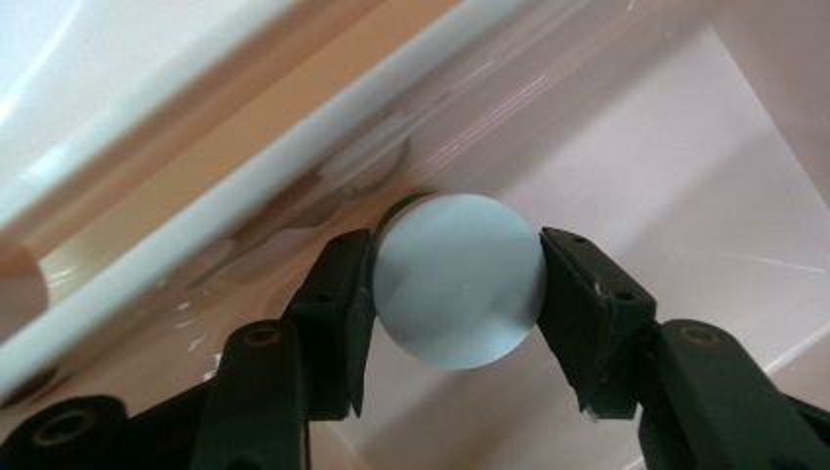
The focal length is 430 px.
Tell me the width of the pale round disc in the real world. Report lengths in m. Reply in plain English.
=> The pale round disc has a width of 0.038 metres.
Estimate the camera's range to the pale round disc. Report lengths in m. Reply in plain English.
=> The estimated depth of the pale round disc from the camera is 0.093 metres.
